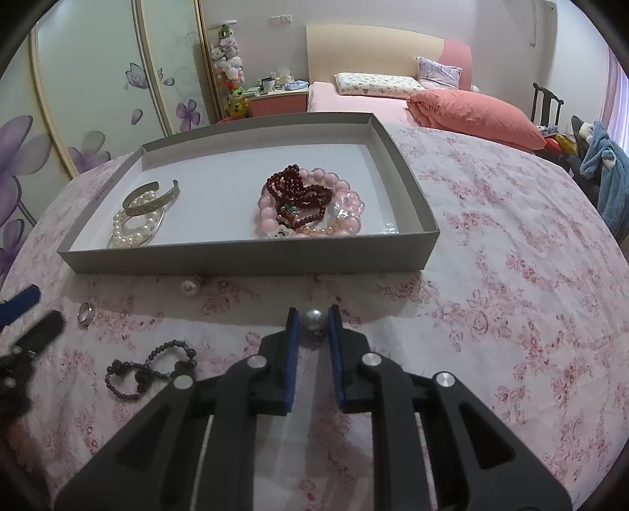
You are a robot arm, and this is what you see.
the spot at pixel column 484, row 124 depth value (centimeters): 77
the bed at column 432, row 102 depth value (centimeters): 87
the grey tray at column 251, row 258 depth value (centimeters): 13
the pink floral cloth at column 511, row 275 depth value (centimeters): 14
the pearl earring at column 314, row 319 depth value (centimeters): 12
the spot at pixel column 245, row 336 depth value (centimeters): 12
